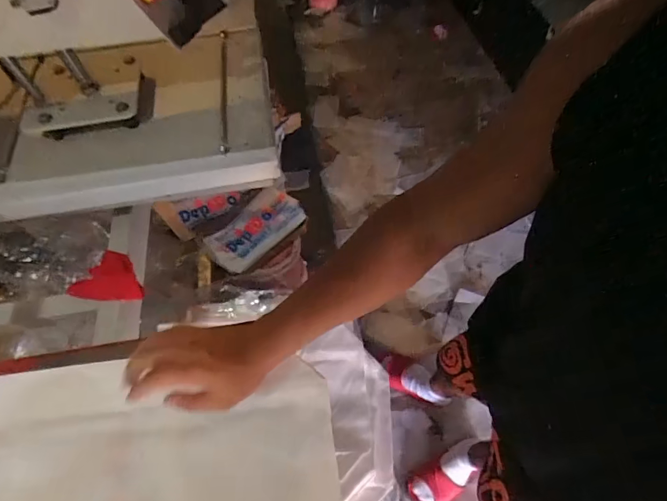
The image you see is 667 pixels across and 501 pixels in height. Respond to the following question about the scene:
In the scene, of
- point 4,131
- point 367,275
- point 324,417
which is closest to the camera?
point 367,275

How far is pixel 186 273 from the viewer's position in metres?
1.254

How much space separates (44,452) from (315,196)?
145.3 cm

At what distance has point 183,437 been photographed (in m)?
0.503

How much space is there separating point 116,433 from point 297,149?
160.4 centimetres

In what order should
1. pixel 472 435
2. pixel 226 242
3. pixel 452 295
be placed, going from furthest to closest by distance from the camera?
pixel 452 295
pixel 472 435
pixel 226 242

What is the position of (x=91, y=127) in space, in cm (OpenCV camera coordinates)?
(-42.3, -21.6, 72.1)

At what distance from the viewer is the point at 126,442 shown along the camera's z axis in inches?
19.65

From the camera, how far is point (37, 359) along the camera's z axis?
55.7cm

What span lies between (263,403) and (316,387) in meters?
0.069

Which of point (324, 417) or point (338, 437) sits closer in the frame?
point (324, 417)

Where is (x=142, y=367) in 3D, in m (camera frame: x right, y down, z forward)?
(-0.203, 0.124, 0.438)

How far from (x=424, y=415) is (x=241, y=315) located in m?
0.774

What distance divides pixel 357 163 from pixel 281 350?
1618 millimetres

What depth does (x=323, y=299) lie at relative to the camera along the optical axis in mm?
458

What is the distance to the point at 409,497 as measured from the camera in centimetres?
121.2

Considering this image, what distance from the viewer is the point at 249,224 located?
3.733 ft

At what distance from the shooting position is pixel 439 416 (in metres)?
1.364

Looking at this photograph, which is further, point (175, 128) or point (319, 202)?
point (319, 202)

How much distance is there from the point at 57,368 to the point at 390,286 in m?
0.437

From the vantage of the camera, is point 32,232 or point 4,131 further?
point 32,232

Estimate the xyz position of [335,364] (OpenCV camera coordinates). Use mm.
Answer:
(6, 258, 932)

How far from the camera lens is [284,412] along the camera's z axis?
51.9cm
